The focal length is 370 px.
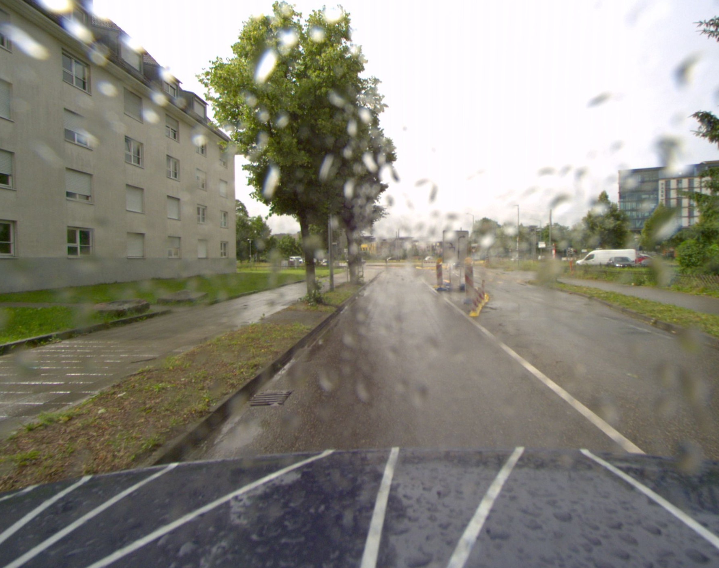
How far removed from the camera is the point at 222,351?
658 centimetres

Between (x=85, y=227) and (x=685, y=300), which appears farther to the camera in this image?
(x=85, y=227)

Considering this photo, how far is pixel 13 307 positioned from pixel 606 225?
82264 mm

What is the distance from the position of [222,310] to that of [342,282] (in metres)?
13.3

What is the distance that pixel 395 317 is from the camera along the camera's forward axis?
1045cm

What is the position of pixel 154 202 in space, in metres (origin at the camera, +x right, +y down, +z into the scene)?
(-12.59, -5.13, 24.22)

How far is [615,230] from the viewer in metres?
67.9

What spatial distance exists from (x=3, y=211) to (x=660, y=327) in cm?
2199

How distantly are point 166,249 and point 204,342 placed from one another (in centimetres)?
2065

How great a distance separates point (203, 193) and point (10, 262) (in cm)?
1546

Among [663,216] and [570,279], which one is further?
[663,216]

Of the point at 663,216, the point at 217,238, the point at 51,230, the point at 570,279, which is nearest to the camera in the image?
the point at 51,230

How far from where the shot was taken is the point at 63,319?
9842mm

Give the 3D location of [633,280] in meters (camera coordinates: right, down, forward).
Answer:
(13.29, -0.18, 16.57)

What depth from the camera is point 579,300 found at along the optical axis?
43.4 feet

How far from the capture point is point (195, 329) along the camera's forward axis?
28.7 feet

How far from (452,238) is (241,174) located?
10418mm

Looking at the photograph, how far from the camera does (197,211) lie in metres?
29.1

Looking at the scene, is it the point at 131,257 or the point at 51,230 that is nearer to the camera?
the point at 51,230

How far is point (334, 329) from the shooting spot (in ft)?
30.0

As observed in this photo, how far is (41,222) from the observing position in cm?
1700

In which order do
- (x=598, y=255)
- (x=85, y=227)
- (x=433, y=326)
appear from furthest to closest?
(x=598, y=255) > (x=85, y=227) > (x=433, y=326)

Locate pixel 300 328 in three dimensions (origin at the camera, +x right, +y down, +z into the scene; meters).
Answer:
(-1.31, 1.02, 8.82)
